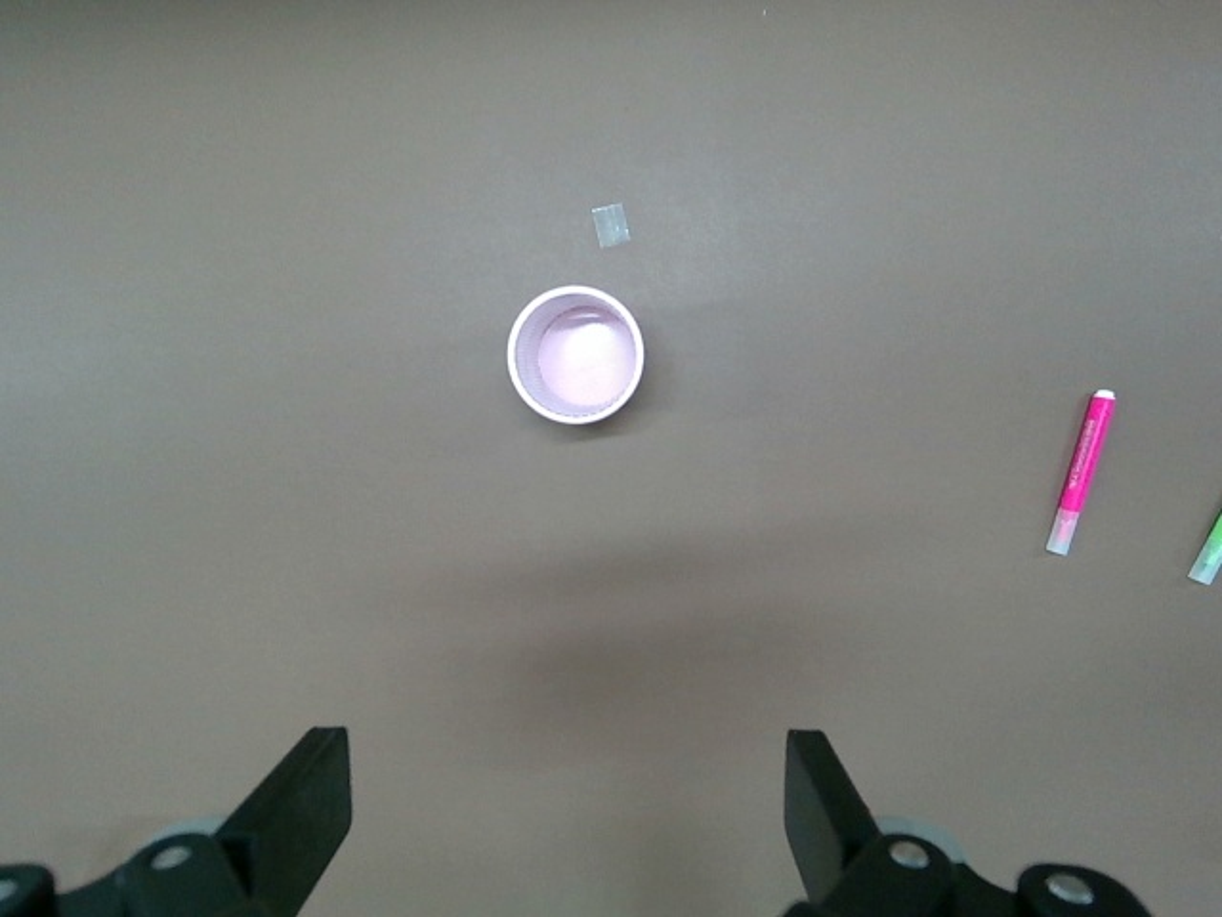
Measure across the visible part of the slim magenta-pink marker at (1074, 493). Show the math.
True size ≈ 13.2 cm
Edge pixels: (1057, 552), (1106, 389)
Size in the image = √((1106 - 1057)² + (552 - 389)²) = 170 px
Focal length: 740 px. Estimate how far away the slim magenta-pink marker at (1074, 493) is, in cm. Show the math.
Depth = focal length · true size / size in the image = 740 · 13.2 / 170 = 57.5 cm
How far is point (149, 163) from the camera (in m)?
0.574
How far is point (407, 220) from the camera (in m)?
0.573
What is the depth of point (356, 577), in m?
0.611
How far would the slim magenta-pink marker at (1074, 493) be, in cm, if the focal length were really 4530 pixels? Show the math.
Depth = focal length · true size / size in the image = 4530 · 13.2 / 170 = 351.7 cm
